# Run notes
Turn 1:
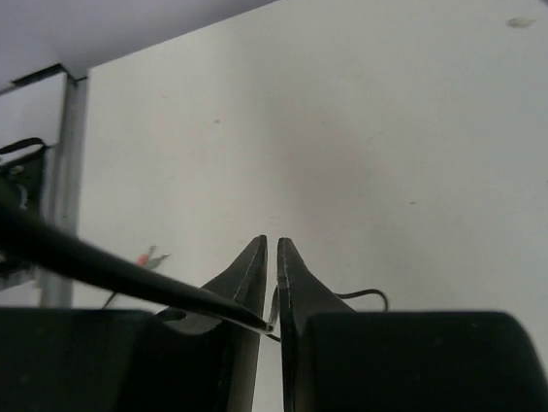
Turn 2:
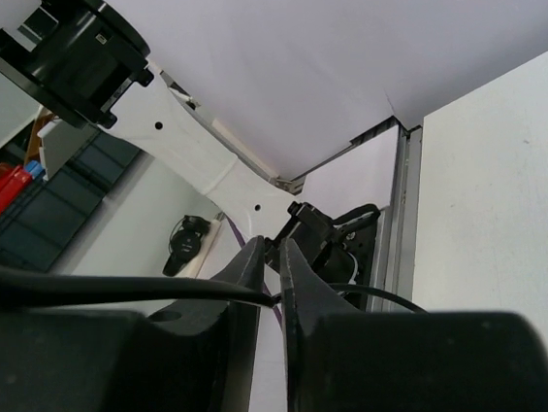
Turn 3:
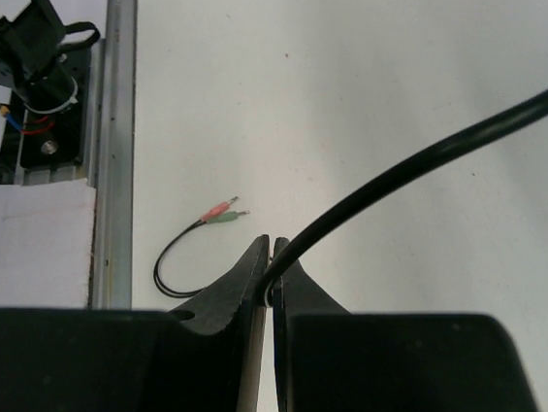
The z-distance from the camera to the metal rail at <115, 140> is 0.478 m.
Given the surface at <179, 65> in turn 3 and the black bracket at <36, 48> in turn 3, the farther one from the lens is the surface at <179, 65> in turn 3.
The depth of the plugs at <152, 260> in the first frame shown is 0.448 m.
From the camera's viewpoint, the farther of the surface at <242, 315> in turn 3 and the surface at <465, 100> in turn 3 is the surface at <465, 100> in turn 3.
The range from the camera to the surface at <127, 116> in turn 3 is 0.496 m.
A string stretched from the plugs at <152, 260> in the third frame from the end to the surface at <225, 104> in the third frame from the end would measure 0.254 m.
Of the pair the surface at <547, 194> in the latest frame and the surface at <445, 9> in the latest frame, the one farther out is the surface at <445, 9> in the latest frame.
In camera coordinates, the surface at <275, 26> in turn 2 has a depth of 0.591 m.
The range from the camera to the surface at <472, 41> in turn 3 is 0.527 m.
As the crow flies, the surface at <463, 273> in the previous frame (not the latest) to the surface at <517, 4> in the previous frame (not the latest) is 0.366 m.
